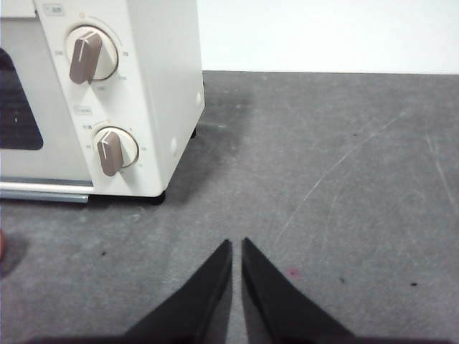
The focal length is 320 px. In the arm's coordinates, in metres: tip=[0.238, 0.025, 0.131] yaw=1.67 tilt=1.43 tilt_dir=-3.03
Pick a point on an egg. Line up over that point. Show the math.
Egg: at (2, 246)
Spot straight below the gripper: below the picture
Error right in the picture ~ -0.196 m
Error up in the picture ~ 0.104 m
Picture right, in the arm's axes = (cos(yaw), sin(yaw)) = (cos(1.67), sin(1.67)) = (-0.099, 0.995)
Picture up, in the arm's axes = (-sin(yaw), cos(yaw)) = (-0.995, -0.099)
Move = error right * picture right + error up * picture up = -0.196 * (-0.099, 0.995) + 0.104 * (-0.995, -0.099) = (-0.084, -0.205) m
New position = tip + move = (0.238, 0.025) + (-0.084, -0.205) = (0.154, -0.180) m
Distance to move = sqrt((-0.084)**2 + (-0.205)**2) = 0.222 m
Lined up already (within 0.02 m)? 0.222 >= 0.02, so no
